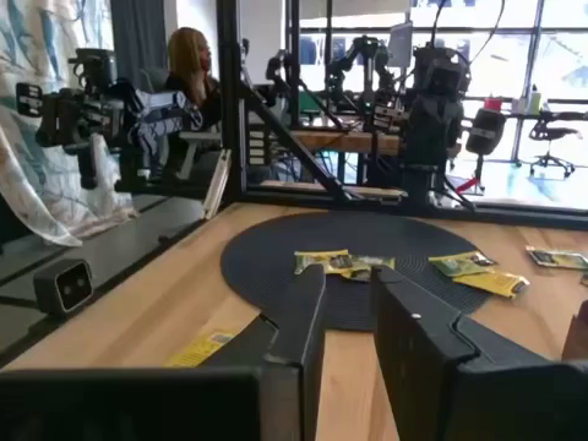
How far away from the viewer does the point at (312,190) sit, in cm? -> 81.9
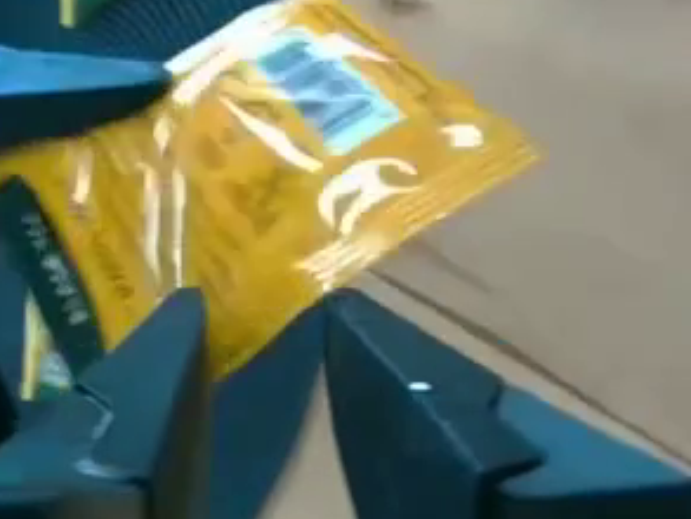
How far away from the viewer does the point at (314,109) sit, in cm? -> 12.4
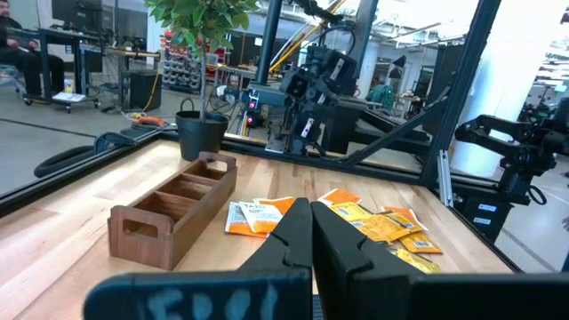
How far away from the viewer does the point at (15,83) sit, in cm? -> 294.6
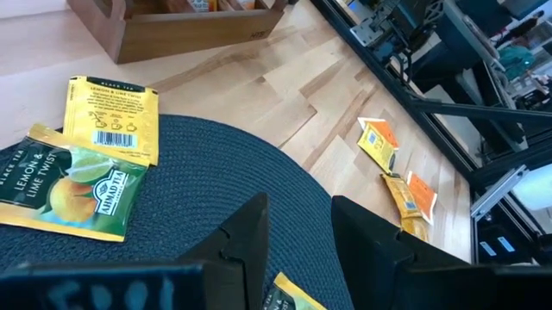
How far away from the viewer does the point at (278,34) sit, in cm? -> 45.4
